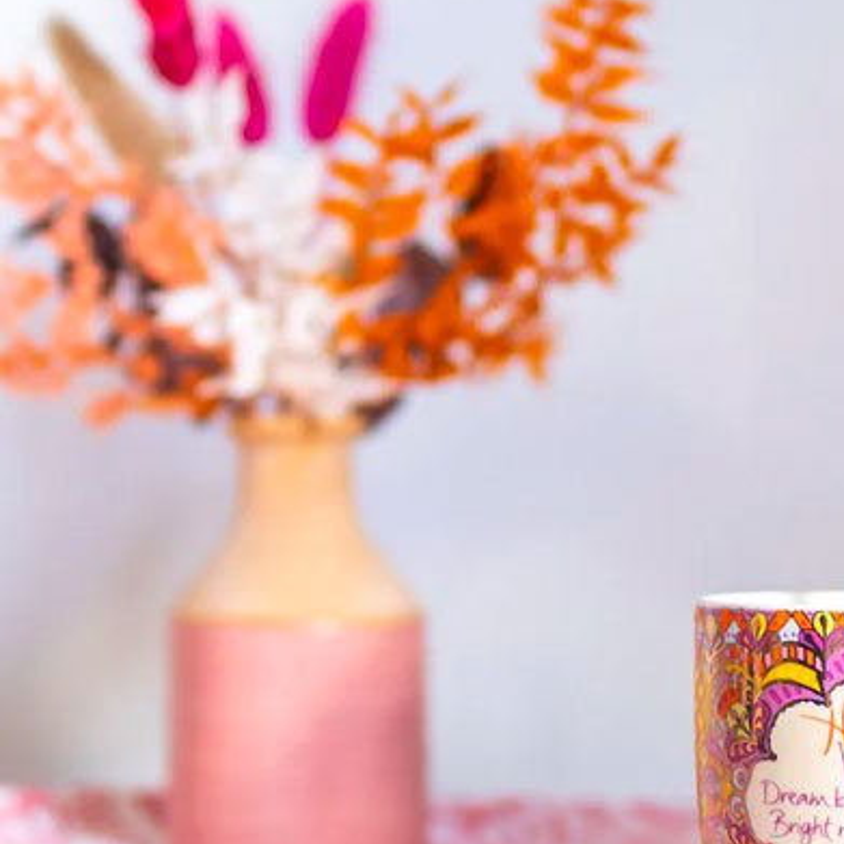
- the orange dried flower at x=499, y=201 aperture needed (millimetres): 96
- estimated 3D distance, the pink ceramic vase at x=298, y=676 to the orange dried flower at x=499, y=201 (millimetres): 181
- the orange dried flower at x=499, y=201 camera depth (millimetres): 1154
